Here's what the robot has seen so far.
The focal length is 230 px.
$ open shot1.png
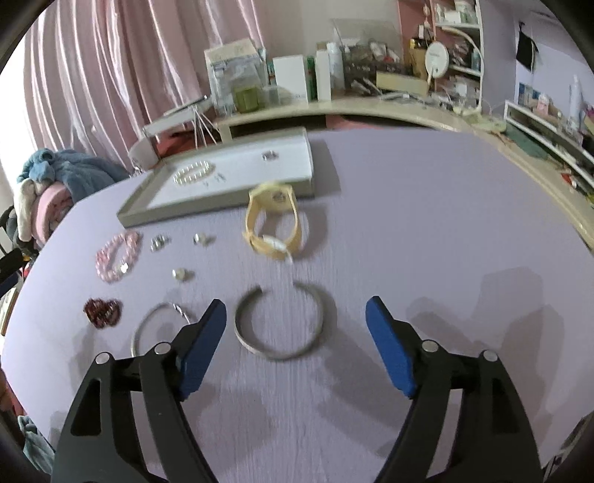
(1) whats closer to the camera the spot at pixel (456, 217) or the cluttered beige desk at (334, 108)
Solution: the spot at pixel (456, 217)
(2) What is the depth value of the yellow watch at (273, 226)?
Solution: 23.4 cm
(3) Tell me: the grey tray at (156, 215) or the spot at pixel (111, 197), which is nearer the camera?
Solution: the grey tray at (156, 215)
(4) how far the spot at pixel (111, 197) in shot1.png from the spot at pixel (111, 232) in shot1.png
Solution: 18.0 cm
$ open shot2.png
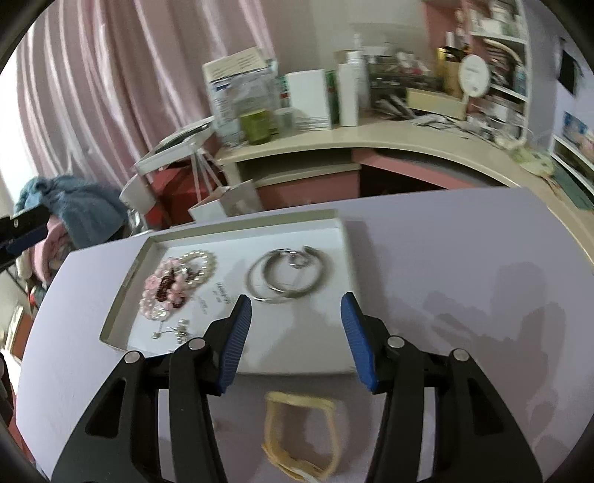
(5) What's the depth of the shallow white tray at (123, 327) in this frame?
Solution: 21.9 cm
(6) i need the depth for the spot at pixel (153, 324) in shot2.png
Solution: 22.2 cm
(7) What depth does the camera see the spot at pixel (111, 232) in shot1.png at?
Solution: 28.9 cm
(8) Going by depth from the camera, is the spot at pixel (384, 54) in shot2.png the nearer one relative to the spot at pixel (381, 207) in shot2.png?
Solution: no
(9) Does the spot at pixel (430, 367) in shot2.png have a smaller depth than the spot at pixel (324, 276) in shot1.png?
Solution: yes
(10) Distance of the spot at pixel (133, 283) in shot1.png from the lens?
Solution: 20.3 cm
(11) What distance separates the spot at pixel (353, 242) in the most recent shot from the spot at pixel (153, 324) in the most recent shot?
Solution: 26.1 cm
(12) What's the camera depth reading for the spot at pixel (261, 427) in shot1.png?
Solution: 10.6 cm
